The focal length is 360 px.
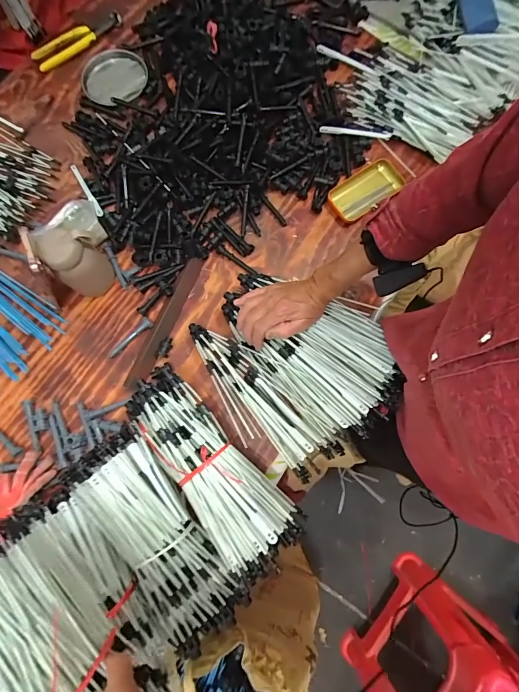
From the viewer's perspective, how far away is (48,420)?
2.090 feet

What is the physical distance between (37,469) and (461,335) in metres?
0.66

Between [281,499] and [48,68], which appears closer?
[281,499]

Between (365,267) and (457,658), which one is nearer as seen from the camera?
(365,267)

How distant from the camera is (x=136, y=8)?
2.694 feet

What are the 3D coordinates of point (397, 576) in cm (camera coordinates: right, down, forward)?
(48.3, 80.9, 126.5)

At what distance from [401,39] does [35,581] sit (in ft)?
3.95

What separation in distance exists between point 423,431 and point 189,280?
1.562ft

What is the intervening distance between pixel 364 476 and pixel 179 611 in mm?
1010

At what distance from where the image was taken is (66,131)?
2.531ft

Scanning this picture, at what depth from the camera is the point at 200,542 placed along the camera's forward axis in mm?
561

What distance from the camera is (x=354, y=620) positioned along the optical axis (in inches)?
51.96

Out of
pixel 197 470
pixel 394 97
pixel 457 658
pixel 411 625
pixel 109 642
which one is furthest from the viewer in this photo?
pixel 411 625

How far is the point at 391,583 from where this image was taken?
4.341ft

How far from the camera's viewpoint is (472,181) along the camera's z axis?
35.5 centimetres

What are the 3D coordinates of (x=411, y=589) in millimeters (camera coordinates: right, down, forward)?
(506, 812, 1205)

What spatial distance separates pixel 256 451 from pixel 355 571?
1.02 meters

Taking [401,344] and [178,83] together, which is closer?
[401,344]

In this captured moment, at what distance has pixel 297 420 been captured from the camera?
0.59 metres

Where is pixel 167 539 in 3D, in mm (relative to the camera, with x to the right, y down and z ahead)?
(-135, 282, 526)

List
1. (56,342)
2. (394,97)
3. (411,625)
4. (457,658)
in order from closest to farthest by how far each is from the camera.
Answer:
(56,342), (394,97), (457,658), (411,625)

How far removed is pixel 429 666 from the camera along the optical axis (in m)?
1.32

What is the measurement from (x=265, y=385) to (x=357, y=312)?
211 millimetres
